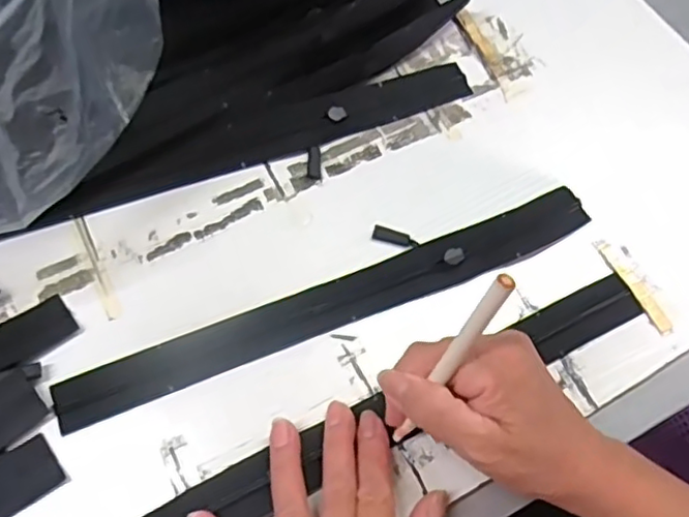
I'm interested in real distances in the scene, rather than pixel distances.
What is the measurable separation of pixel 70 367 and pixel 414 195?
237 millimetres

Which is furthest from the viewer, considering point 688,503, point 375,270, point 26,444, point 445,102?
point 445,102

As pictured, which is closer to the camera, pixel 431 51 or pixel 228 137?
pixel 228 137

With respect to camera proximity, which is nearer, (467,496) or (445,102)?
(467,496)

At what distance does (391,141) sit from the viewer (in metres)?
0.460

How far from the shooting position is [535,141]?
1.515 feet

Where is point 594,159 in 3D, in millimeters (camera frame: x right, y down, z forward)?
(172, -68, 452)

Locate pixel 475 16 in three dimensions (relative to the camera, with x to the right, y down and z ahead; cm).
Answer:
(10.2, -18.9, 51.2)

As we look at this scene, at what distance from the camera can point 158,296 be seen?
1.321 ft

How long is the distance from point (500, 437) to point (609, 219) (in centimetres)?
19.5

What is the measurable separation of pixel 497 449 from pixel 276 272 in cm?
17.4

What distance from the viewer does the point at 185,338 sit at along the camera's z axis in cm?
39.4

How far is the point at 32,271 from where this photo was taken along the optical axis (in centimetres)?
40.4

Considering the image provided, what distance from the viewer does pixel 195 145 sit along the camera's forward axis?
43.7cm

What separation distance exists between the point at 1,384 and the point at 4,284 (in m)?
0.066

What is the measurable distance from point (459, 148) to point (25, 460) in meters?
0.332

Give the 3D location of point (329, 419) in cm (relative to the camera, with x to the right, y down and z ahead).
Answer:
(-0.8, 9.0, 36.8)

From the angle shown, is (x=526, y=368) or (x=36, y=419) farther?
(x=36, y=419)

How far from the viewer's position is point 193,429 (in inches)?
14.44

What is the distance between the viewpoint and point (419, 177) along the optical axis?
44.4cm

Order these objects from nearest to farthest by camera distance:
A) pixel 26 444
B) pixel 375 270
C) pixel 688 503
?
1. pixel 688 503
2. pixel 26 444
3. pixel 375 270

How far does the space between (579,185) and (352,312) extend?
18.1cm

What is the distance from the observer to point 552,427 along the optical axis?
1.037ft
